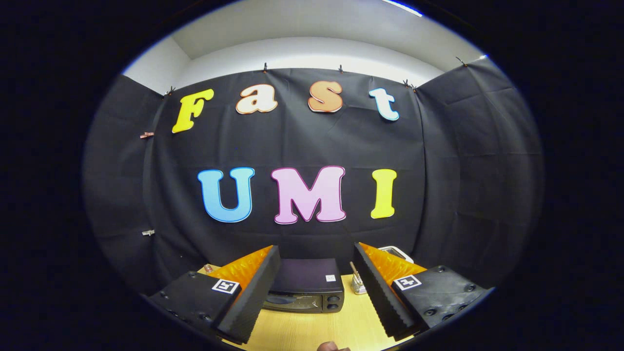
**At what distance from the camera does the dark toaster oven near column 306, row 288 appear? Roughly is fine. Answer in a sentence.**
The range from the camera to the dark toaster oven near column 306, row 288 is 37 centimeters.

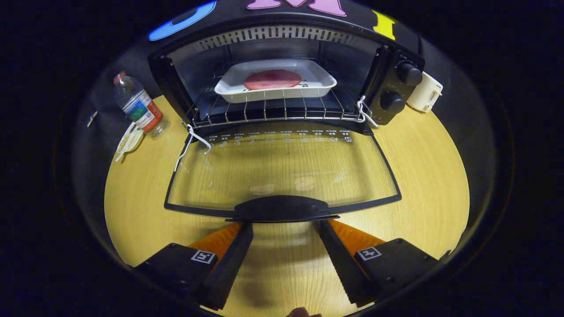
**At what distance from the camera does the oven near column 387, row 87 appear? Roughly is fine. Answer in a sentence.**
The range from the camera to the oven near column 387, row 87 is 13 centimeters.

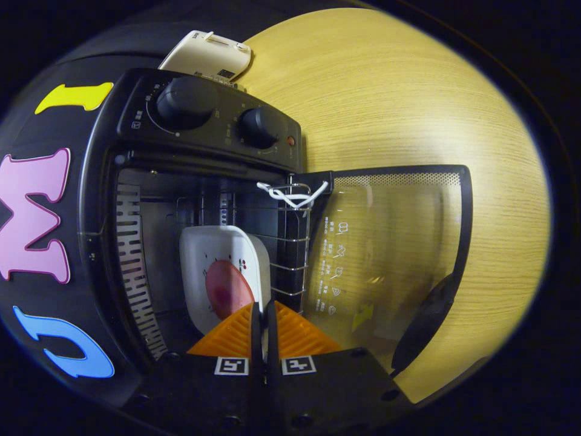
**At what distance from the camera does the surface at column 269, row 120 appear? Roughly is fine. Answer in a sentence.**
The range from the camera to the surface at column 269, row 120 is 12 centimeters.

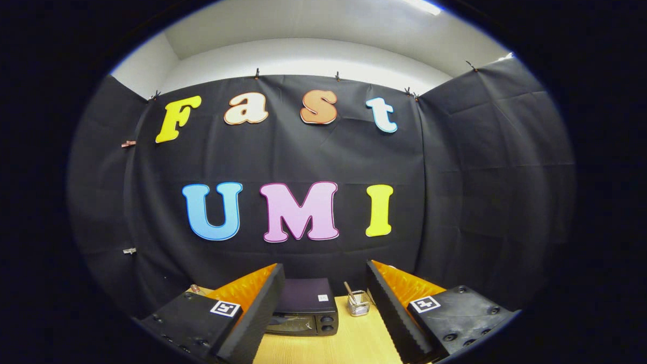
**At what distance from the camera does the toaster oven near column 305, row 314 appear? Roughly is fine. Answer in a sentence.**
The range from the camera to the toaster oven near column 305, row 314 is 34 centimeters.

